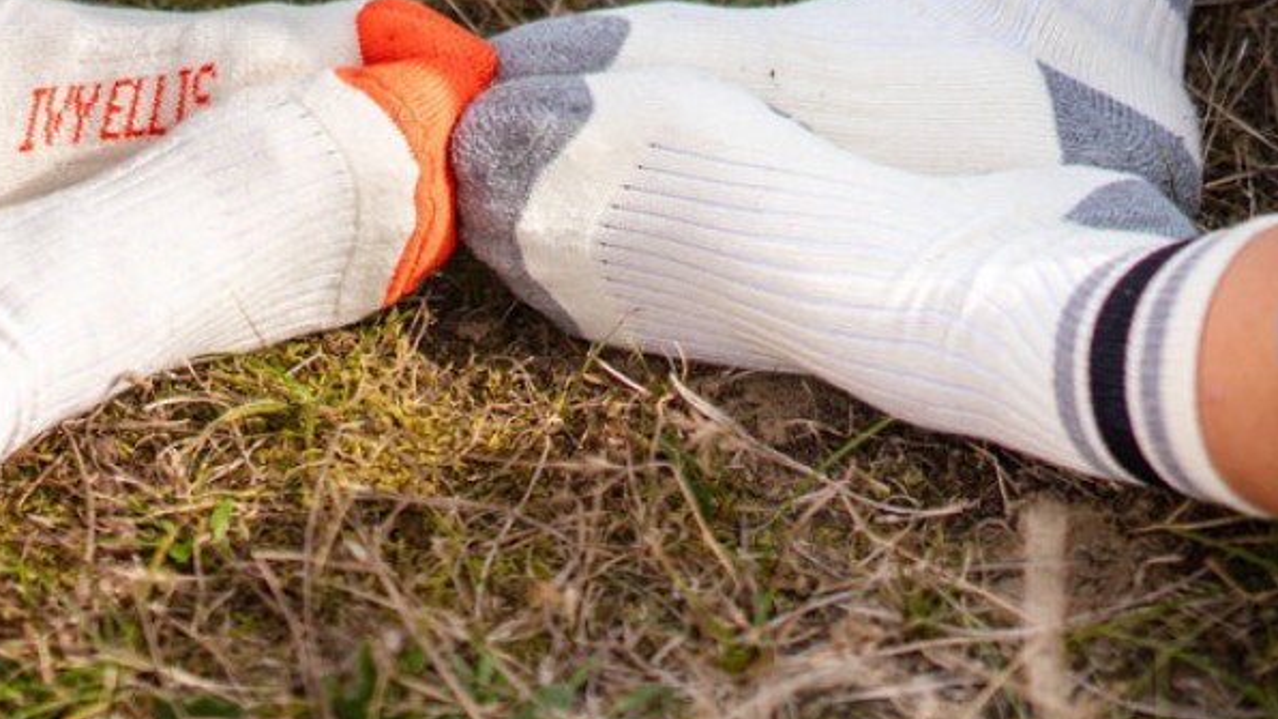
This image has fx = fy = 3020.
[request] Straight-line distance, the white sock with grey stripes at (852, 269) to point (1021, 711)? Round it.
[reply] It's about 5 inches.
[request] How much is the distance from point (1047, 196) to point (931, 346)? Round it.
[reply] Approximately 3 inches.
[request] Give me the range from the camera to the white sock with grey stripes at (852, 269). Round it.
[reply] I'd say 34 inches.
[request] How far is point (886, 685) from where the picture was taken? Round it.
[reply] The camera is 34 inches from point (886, 685).
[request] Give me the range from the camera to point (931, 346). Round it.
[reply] Approximately 34 inches.
